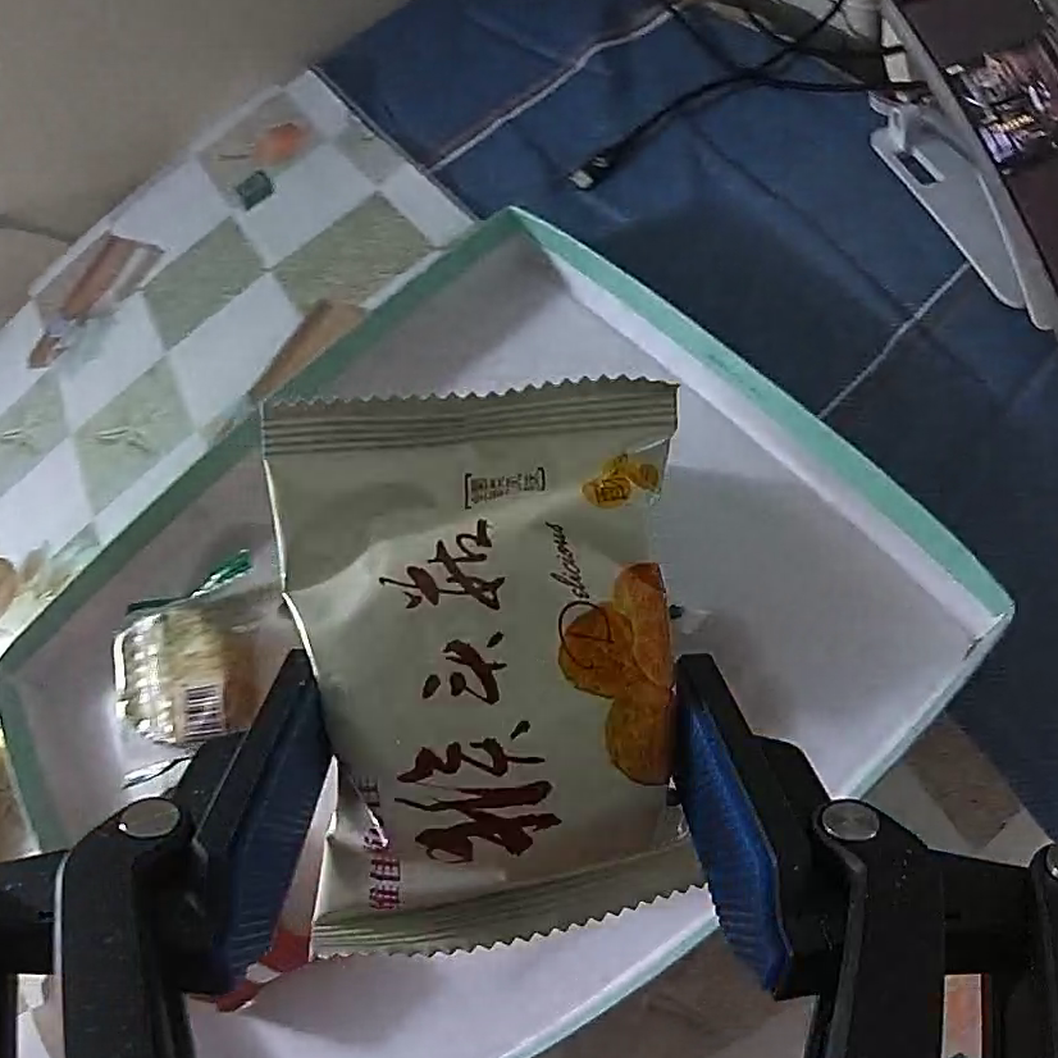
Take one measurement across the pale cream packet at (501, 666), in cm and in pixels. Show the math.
Real size ≈ 5.0 cm
Edge pixels: (320, 679), (671, 655)
Apparent size = √((671 - 320)² + (679 - 655)²) = 352 px
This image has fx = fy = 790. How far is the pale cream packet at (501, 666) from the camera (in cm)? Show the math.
Distance from the camera = focal length · real size / apparent size = 790 · 5.0 / 352 = 11.2 cm
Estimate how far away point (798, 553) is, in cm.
23.0
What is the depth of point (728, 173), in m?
0.311
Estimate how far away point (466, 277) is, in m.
0.302
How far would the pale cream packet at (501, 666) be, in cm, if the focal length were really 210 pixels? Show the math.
Distance from the camera = focal length · real size / apparent size = 210 · 5.0 / 352 = 3.0 cm
